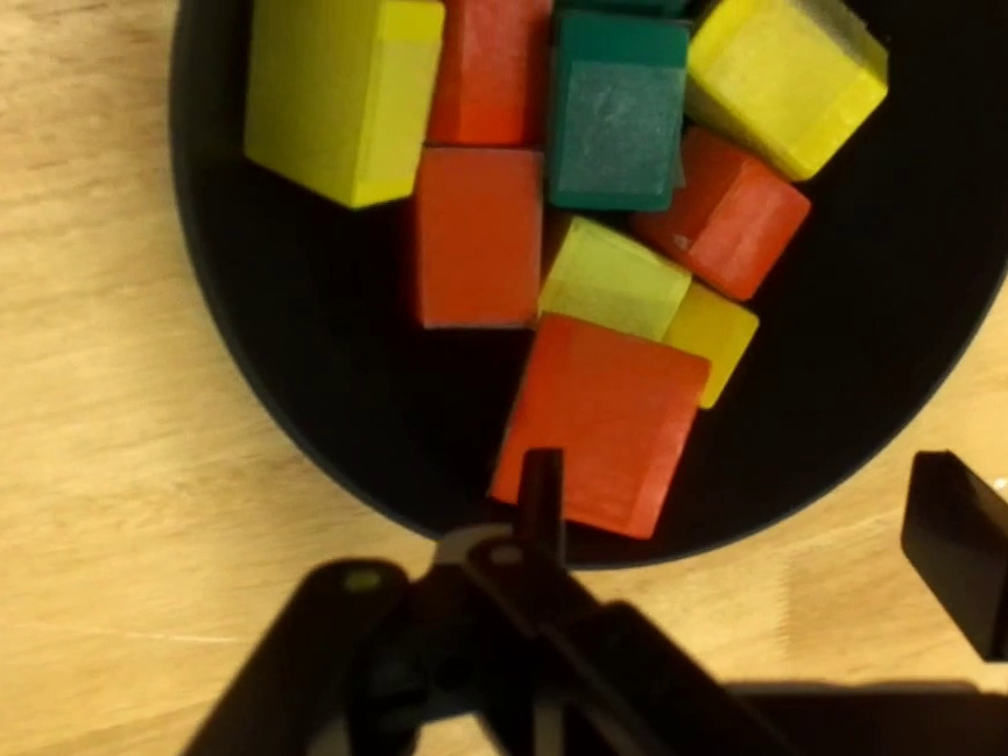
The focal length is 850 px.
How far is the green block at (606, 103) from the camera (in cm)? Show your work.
Physical span ≈ 2.8 cm
Opposite edges: (551, 100), (682, 108)
Span in pixels = sqrt((682 - 551)^2 + (108 - 100)^2) = 131 px
Distance = focal length * physical span / span in pixels = 850 * 2.8 / 131 = 18.2 cm
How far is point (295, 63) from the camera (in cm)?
15.5
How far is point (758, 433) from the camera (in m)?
0.220
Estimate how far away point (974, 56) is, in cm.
18.9
